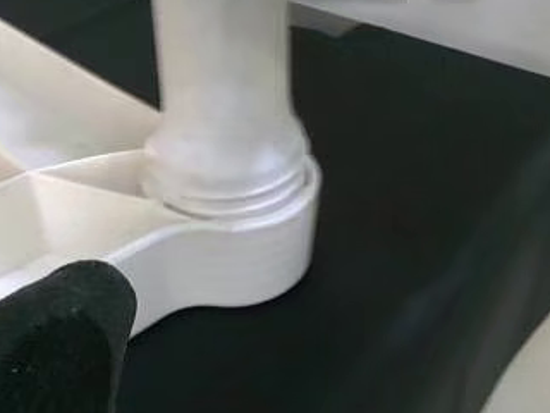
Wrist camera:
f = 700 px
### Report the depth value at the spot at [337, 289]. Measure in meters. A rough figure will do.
About 0.27 meters.

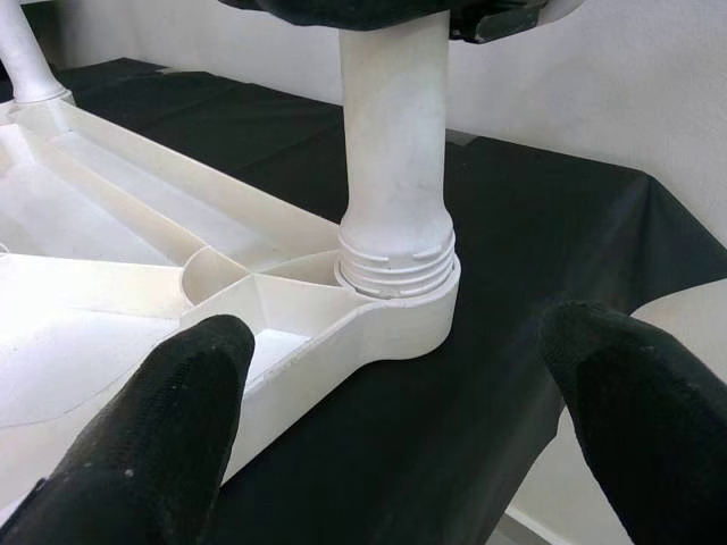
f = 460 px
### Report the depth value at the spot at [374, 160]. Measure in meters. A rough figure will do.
About 0.18 meters.

